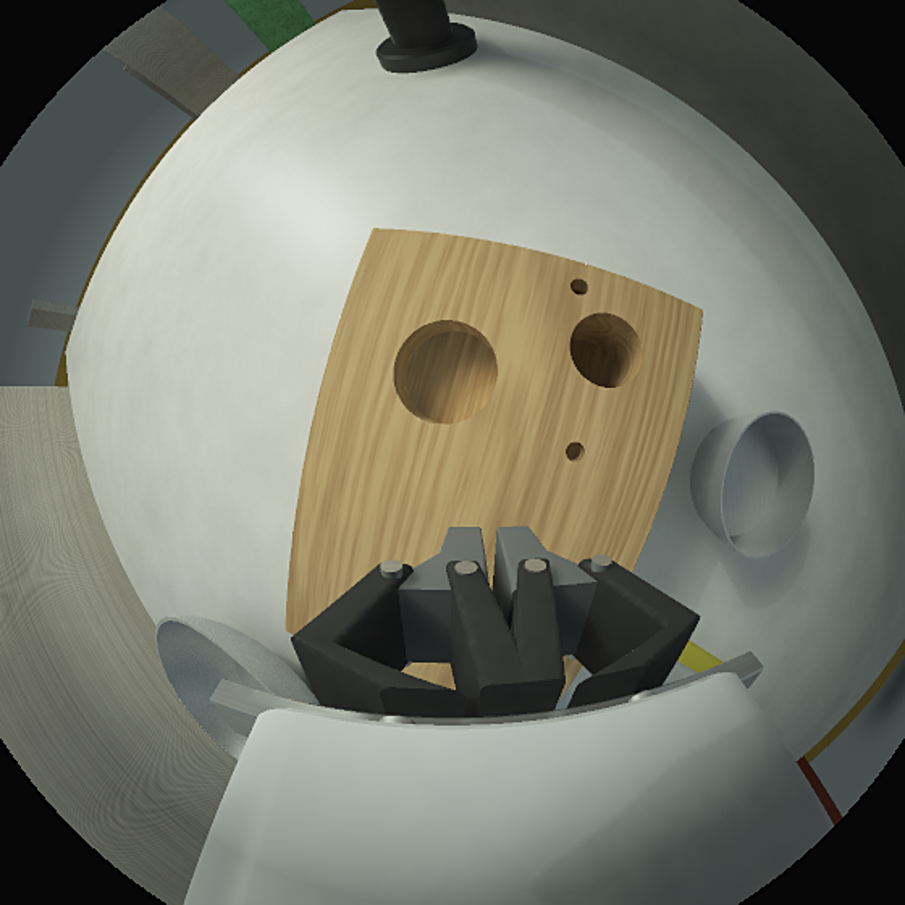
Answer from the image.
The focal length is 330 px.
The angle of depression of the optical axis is 78 degrees.
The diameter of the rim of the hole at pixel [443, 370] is 39 mm.
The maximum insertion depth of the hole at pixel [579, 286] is 11 mm.
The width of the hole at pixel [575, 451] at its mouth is 7 mm.
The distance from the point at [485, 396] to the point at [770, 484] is 167 mm.
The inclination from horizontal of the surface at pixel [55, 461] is 90 degrees.
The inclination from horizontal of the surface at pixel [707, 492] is 86 degrees.
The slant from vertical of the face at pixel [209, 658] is 53 degrees.
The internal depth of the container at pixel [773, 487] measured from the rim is 28 mm.
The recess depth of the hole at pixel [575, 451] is 8 mm.
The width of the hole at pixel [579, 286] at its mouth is 7 mm.
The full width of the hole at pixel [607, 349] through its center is 28 mm.
